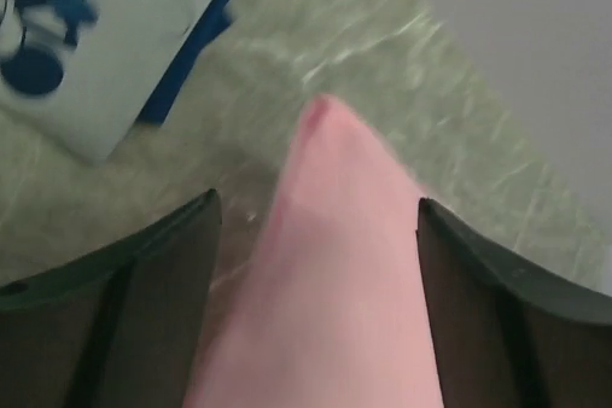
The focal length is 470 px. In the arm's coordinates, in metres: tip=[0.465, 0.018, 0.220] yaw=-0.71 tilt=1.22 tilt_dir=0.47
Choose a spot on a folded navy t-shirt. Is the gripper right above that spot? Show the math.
Folded navy t-shirt: at (62, 3)
Going straight down, the gripper lands at: (103, 215)
Error right in the image ≈ -0.044 m
Error up in the image ≈ 0.102 m
Image right, in the arm's axes = (cos(yaw), sin(yaw)) = (cos(-0.71), sin(-0.71)) = (0.758, -0.652)
Image up, in the arm's axes = (-sin(yaw), cos(yaw)) = (0.652, 0.758)
Move = error right * image right + error up * image up = -0.044 * (0.758, -0.652) + 0.102 * (0.652, 0.758) = (0.033, 0.106) m
Goal = tip + move = (0.465, 0.018) + (0.033, 0.106) = (0.498, 0.124) m
Distance to move = sqrt(0.033^2 + 0.106^2) = 0.111 m
Lined up (within 0.02 m)? 0.111 >= 0.02, so no
